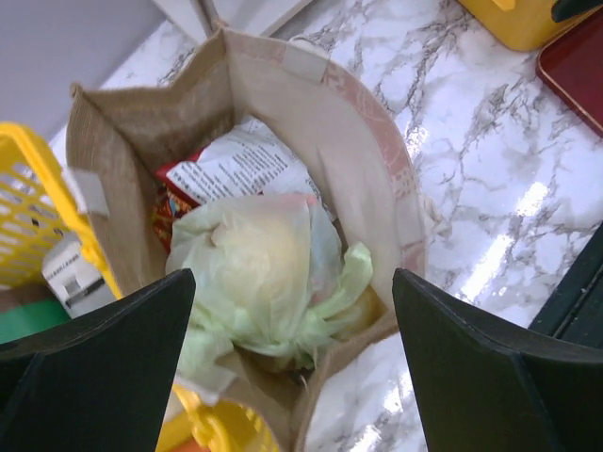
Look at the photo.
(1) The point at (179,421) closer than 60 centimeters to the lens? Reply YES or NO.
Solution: YES
